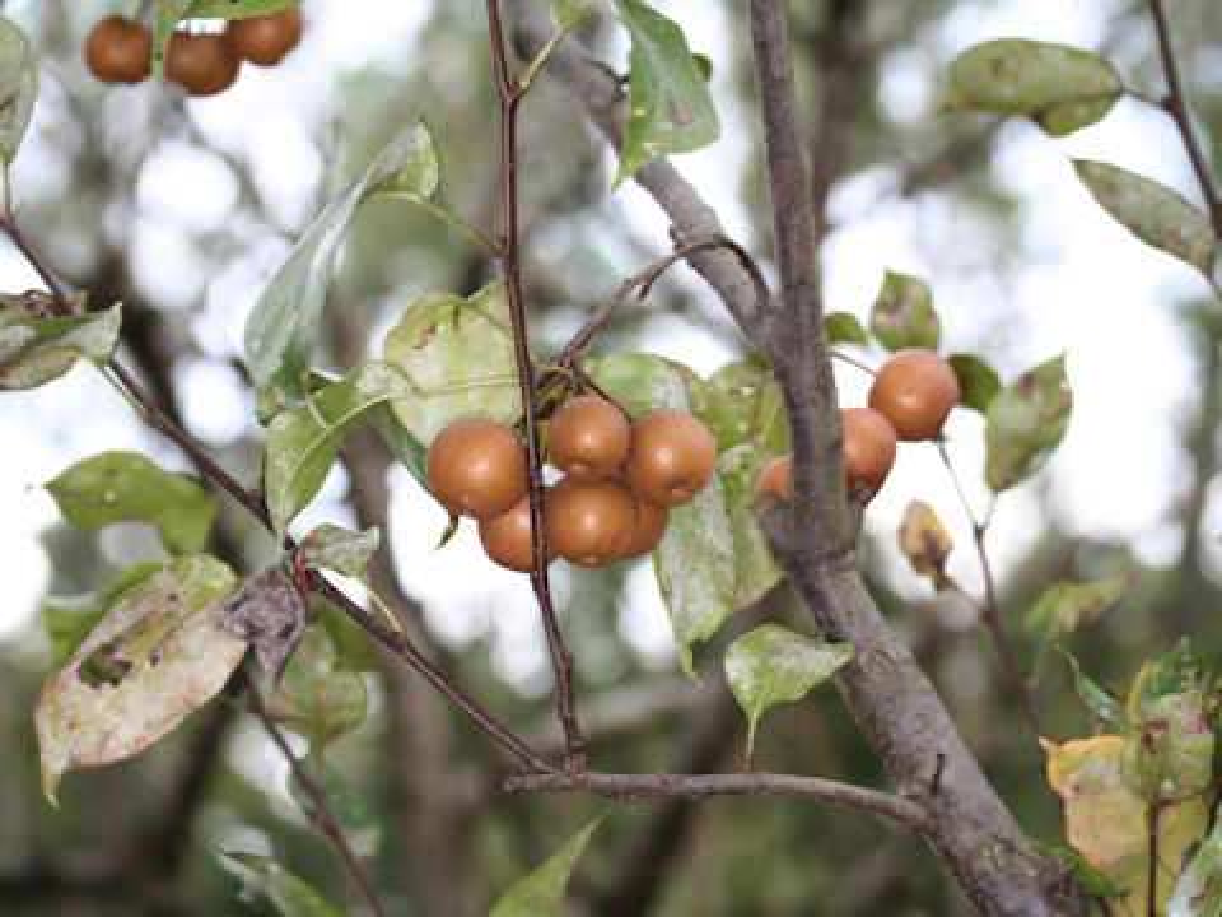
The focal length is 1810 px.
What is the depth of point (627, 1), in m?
0.383
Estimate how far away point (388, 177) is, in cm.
38.5
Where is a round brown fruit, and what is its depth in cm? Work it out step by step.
Location: (477, 467)
Edge pixels: (428, 447), (525, 490)
Span in pixels = √((525 - 428)² + (490 - 447)²) = 106 px
Real span ≈ 2.4 cm
Depth = focal length × real span / span in pixels = 1810 × 2.4 / 106 = 41.0 cm
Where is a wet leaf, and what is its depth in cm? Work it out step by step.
Location: (688, 523)
Edge pixels: (642, 355), (696, 678)
Span in pixels = √((696 - 642)² + (678 - 355)²) = 327 px
Real span ≈ 8.0 cm
Depth = focal length × real span / span in pixels = 1810 × 8.0 / 327 = 44.3 cm
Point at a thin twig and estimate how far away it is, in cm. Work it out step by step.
Location: (729, 788)
Edge pixels: (510, 778), (927, 818)
Span in pixels = √((927 - 510)² + (818 - 778)²) = 419 px
Real span ≈ 9.4 cm
Depth = focal length × real span / span in pixels = 1810 × 9.4 / 419 = 40.6 cm
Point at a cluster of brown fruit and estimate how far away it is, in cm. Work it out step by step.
Location: (589, 487)
Edge pixels: (434, 492), (714, 469)
Span in pixels = √((714 - 434)² + (492 - 469)²) = 281 px
Real span ≈ 6.5 cm
Depth = focal length × real span / span in pixels = 1810 × 6.5 / 281 = 41.9 cm
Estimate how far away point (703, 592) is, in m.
0.430
